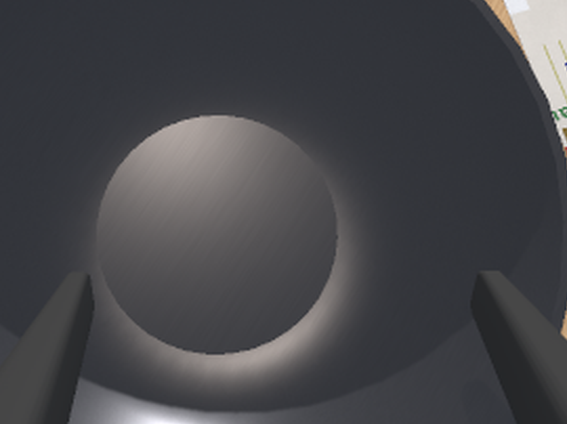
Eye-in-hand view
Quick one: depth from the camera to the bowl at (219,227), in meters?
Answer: 0.228 meters.
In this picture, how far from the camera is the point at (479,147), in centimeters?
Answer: Estimated at 20.4 centimeters.
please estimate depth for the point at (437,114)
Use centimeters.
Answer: Somewhere near 21.3 centimeters.
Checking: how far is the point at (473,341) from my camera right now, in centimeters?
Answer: It's 19.5 centimeters away.
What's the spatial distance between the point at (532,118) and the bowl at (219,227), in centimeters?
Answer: Around 10.1 centimeters.
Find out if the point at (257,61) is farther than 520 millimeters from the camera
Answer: no
